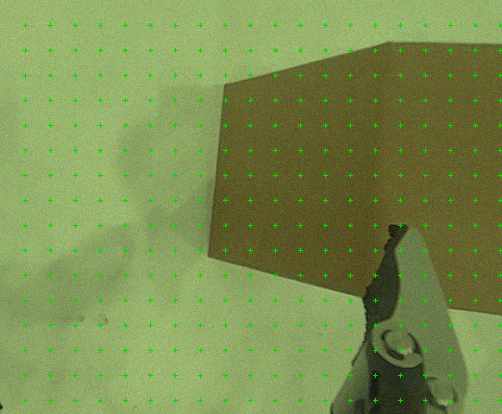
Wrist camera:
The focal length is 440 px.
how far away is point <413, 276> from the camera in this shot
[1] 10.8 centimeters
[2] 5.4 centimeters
1
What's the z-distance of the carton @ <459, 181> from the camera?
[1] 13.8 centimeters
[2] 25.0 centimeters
1
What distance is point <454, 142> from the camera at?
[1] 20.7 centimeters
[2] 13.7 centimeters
2
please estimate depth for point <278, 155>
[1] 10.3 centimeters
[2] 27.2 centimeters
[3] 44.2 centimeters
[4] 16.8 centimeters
4
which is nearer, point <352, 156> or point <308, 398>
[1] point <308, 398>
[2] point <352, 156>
2
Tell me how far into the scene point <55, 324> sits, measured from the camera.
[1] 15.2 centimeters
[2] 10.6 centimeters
1
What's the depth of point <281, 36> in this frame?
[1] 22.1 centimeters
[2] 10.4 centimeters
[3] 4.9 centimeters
1
